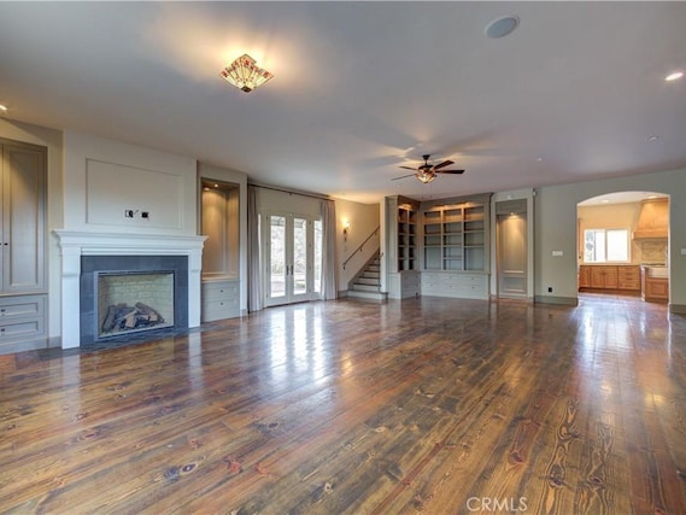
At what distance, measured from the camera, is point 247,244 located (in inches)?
276

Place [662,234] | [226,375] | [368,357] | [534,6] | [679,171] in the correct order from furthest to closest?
[662,234] > [679,171] > [368,357] > [226,375] > [534,6]

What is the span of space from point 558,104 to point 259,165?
15.4 ft

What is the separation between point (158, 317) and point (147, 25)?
458 cm

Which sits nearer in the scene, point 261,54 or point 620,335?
point 261,54

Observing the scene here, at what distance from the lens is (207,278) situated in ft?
20.5

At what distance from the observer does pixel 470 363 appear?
3.84 m

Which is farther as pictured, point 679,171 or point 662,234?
point 662,234

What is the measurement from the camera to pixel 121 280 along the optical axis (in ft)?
17.0

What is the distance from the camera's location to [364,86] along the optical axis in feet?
10.9

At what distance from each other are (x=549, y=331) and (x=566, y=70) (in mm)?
3990

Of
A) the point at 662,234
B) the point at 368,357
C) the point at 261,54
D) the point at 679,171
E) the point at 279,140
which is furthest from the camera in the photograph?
the point at 662,234

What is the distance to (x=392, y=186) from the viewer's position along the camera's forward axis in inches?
321

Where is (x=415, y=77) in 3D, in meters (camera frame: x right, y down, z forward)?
(0.69, -1.75, 3.19)

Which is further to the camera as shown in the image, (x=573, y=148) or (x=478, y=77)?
(x=573, y=148)

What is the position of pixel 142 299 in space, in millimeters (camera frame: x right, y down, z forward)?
(-3505, 737, 5428)

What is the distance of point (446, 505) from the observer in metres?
1.65

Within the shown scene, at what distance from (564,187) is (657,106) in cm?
478

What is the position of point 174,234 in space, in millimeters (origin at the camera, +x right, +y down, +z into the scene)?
(-2936, -395, 5416)

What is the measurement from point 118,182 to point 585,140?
7128 millimetres

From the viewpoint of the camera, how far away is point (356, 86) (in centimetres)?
331

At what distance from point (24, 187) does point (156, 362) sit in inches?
119

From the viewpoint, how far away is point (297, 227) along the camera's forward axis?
851cm
